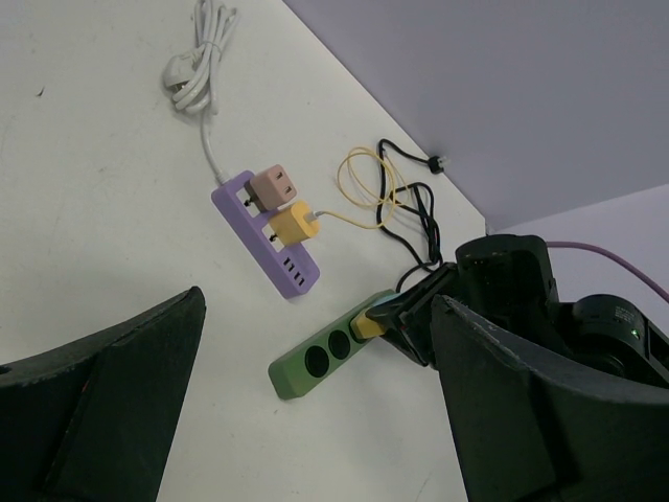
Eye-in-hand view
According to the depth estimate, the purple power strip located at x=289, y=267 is 487 mm from the camera.
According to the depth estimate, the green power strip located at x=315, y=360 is 483 mm from the camera.
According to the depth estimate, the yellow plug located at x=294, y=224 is 458 mm from the camera.
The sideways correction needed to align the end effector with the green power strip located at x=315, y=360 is 17 mm left.
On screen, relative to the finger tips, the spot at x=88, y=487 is lower.
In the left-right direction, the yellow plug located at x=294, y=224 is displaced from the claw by 40 mm left.
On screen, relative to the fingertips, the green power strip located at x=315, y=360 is lower.
